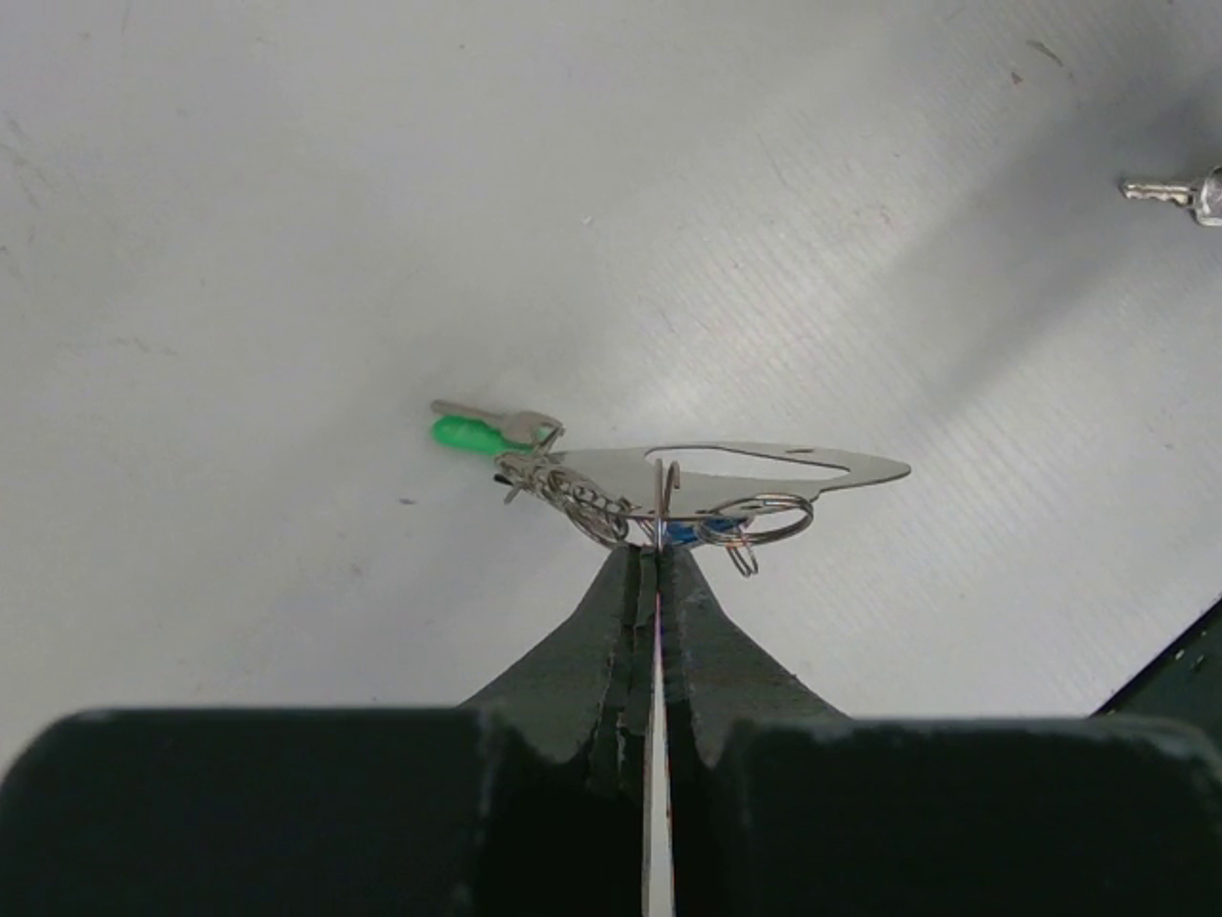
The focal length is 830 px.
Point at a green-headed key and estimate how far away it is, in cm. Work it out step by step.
Location: (468, 432)
Edges: (433, 425), (549, 437)
Size in the image = sqrt((549 - 433)^2 + (437 - 425)^2) = 117 px
Real size ≈ 4.7 cm
Depth = focal length * real size / size in the image = 830 * 4.7 / 117 = 33.3 cm
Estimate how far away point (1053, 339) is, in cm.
35.1
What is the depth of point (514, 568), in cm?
34.8
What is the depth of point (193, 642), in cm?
34.3
